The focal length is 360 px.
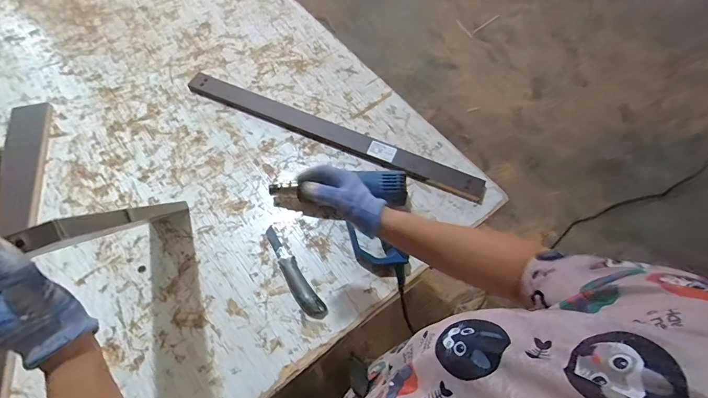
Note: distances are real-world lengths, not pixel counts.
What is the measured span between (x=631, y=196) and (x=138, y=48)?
8.205 feet

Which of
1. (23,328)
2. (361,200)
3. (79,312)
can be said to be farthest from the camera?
(361,200)

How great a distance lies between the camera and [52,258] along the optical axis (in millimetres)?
702

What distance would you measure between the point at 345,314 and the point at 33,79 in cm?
99.1

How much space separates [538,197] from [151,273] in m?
1.466

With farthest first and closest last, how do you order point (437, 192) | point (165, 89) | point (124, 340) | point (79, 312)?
point (165, 89) > point (437, 192) > point (124, 340) > point (79, 312)

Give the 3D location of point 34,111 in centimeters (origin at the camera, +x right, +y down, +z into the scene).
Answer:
(-77.4, -21.2, 86.9)

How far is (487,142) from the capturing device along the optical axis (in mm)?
1776

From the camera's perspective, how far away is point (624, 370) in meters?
0.230

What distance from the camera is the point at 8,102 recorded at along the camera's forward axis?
2.899 feet

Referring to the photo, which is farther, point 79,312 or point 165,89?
point 165,89

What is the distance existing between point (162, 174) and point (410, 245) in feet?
1.974

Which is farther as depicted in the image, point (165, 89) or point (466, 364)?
point (165, 89)

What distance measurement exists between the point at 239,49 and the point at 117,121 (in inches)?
14.08

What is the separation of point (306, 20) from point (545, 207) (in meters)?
1.222

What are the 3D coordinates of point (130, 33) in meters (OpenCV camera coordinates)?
(-0.623, -0.463, 1.001)

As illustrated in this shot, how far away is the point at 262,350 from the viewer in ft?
2.111

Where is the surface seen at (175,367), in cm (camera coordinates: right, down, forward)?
(-30.9, 29.4, 62.4)

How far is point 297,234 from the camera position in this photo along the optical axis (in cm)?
74.4

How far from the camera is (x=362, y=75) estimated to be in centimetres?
94.7

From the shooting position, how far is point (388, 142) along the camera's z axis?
0.856 meters

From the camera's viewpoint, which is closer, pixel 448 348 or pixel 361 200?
pixel 448 348

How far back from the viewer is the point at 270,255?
2.363 ft
